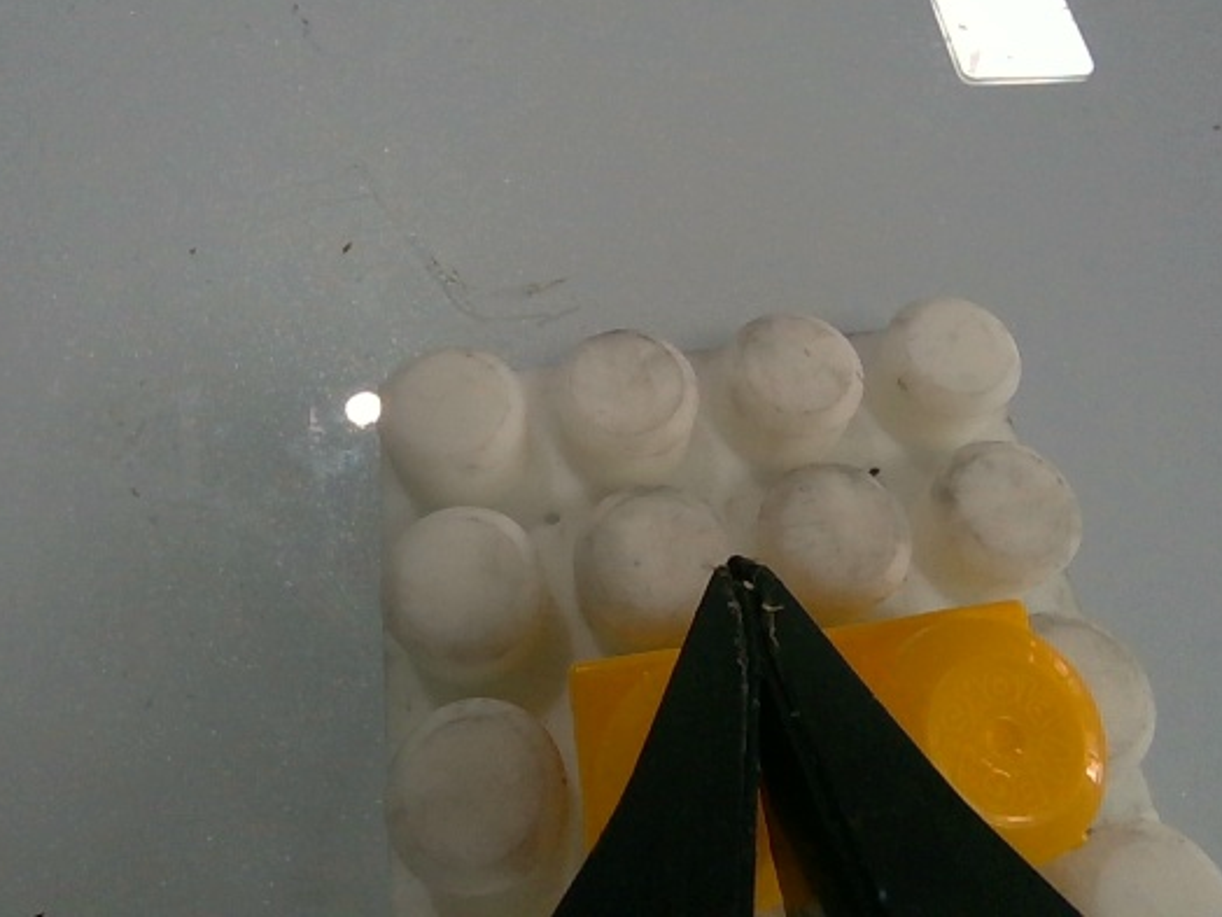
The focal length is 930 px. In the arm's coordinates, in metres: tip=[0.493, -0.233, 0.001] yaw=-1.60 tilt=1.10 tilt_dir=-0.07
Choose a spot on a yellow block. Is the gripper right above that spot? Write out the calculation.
Yellow block: at (1008, 719)
Where the gripper would land: (669, 662)
Offset right in the picture ≈ 0.030 m
Offset up in the picture ≈ -0.015 m
Picture right, in the arm's axes = (cos(yaw), sin(yaw)) = (cos(-1.60), sin(-1.60)) = (-0.029, -1.000)
Picture up, in the arm's axes = (-sin(yaw), cos(yaw)) = (1.000, -0.029)
Move = offset right * picture right + offset up * picture up = 0.030 * (-0.029, -1.000) + (-0.015) * (1.000, -0.029) = (-0.016, -0.030) m
Target = tip + move = (0.493, -0.233) + (-0.016, -0.030) = (0.477, -0.263) m
Length of the move = sqrt((-0.016)^2 + (-0.030)^2) = 0.034 m
Lined up (within 0.02 m)? 0.034 >= 0.02, so no
